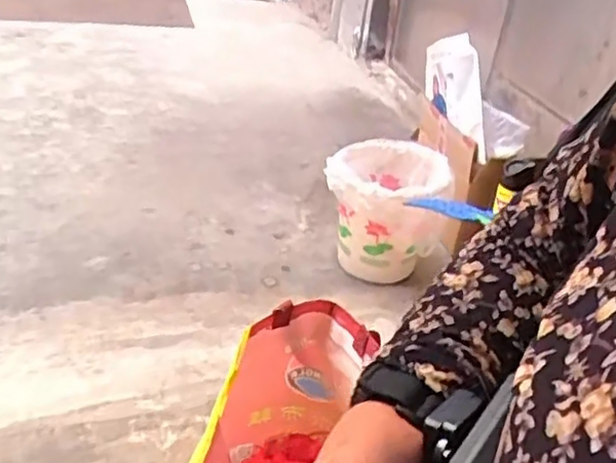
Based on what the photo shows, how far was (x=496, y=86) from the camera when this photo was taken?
5.191 feet

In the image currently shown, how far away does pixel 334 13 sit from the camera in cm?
234.1

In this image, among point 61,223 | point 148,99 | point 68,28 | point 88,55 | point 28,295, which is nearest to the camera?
point 28,295

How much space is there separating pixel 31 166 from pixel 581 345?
64.35 inches

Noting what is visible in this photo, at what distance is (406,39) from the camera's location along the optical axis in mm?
2222

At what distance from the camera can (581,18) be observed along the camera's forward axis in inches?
53.59

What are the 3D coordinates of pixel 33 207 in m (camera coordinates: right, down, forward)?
(-0.599, -0.051, 1.530)

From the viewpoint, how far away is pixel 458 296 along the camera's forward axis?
37.2 centimetres

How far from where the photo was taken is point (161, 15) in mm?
2618

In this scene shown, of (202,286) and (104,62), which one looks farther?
(104,62)

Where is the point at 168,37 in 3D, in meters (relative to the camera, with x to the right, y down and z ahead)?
(-0.473, -0.660, 2.383)

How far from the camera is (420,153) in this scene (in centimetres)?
143.7

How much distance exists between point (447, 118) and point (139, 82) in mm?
1022

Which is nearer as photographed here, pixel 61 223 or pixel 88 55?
pixel 61 223

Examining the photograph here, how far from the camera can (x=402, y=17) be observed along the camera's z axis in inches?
85.84

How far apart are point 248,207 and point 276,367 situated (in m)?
0.784

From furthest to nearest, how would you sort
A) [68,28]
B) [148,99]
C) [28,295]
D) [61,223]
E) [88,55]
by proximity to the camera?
[68,28] > [88,55] > [148,99] > [61,223] > [28,295]

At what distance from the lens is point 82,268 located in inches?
54.46

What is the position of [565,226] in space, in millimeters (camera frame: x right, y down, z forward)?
(128, -3, 338)

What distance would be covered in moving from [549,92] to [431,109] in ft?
0.806

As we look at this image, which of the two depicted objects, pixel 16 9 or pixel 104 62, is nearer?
pixel 104 62

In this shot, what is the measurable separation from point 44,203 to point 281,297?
60.7 centimetres

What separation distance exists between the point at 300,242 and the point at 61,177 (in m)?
0.607
